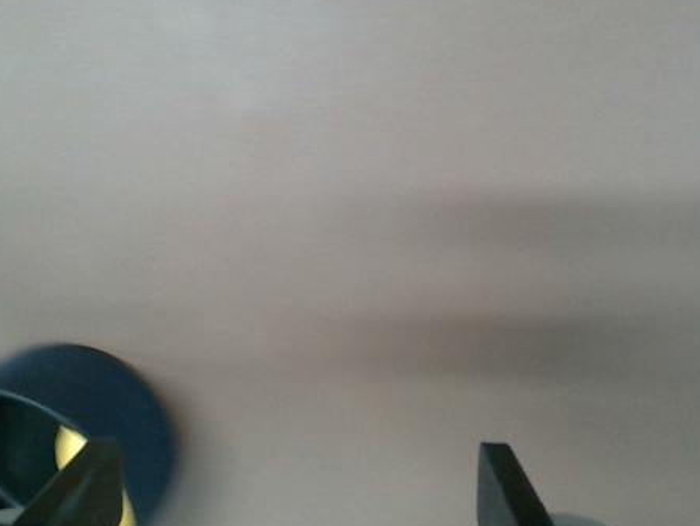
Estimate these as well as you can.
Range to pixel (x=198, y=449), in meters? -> Pixel (x=198, y=449) sits about 0.435 m away.
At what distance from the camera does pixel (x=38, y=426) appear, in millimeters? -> Close to 437 mm.
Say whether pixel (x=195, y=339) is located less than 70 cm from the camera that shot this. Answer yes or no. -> Yes.
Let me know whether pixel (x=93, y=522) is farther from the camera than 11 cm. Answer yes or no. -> Yes.
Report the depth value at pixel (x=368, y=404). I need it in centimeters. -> It's about 40.9 cm away.
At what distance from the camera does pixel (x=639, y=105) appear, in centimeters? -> That's 34.8 cm.
